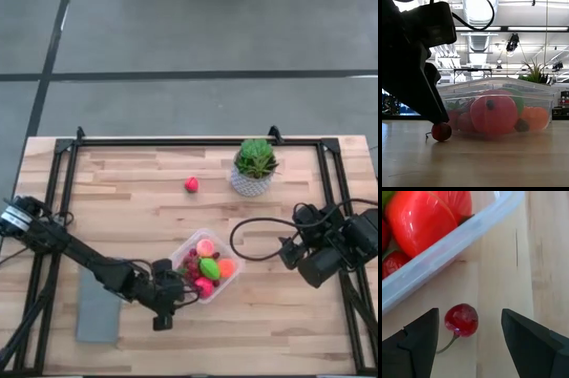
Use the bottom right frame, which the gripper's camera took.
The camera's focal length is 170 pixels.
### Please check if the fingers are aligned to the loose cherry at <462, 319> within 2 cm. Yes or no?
Yes.

